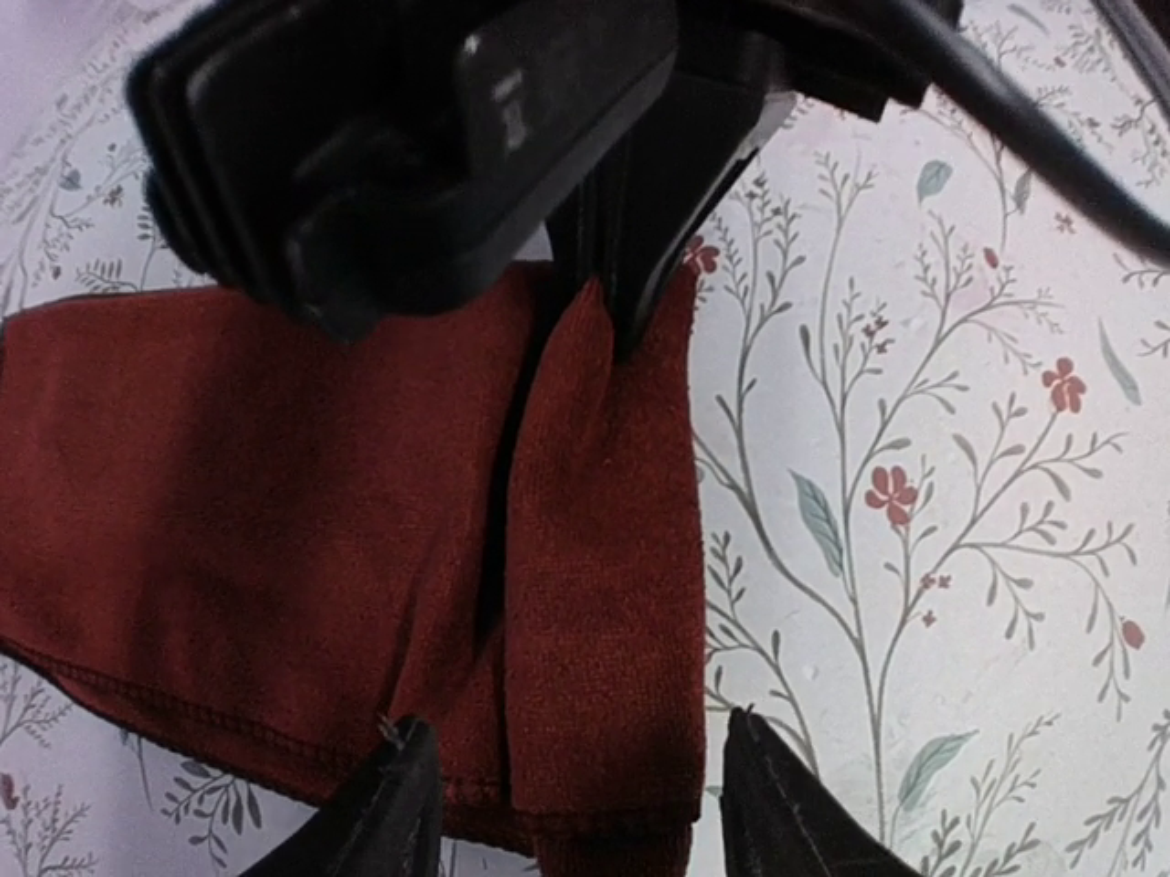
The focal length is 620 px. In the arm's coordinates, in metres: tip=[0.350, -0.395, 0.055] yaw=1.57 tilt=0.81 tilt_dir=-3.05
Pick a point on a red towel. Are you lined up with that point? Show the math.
Red towel: pixel (249, 530)
Going straight down, the gripper lands at: (589, 734)
Gap right in the image ≈ -0.094 m
Gap up in the image ≈ 0.045 m
Image right, in the arm's axes = (cos(yaw), sin(yaw)) = (cos(1.57), sin(1.57)) = (0.001, 1.000)
Image up, in the arm's axes = (-sin(yaw), cos(yaw)) = (-1.000, 0.001)
Move = gap right × image right + gap up × image up = -0.094 × (0.001, 1.000) + 0.045 × (-1.000, 0.001) = (-0.045, -0.094) m
New position = tip + move = (0.350, -0.395) + (-0.045, -0.094) = (0.305, -0.489) m
Length of the move = √((-0.045)² + (-0.094)²) = 0.104 m
Lined up (within 0.02 m)? 0.104 ≥ 0.02, so no
